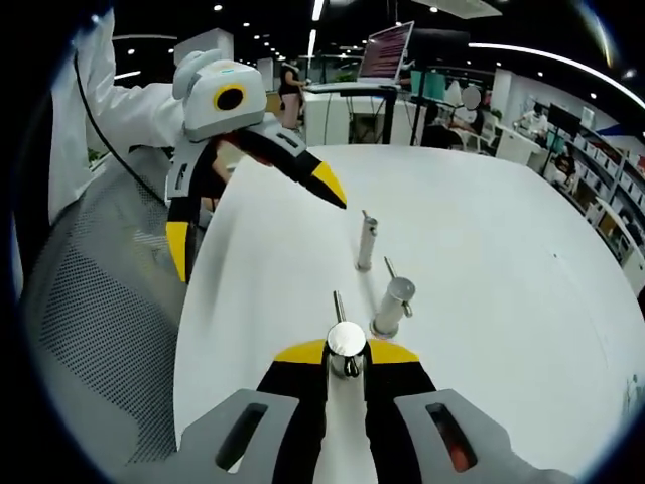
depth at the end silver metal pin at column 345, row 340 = 4.4in.
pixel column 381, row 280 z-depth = 8.6in.
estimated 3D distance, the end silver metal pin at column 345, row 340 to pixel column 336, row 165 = 15.2in.
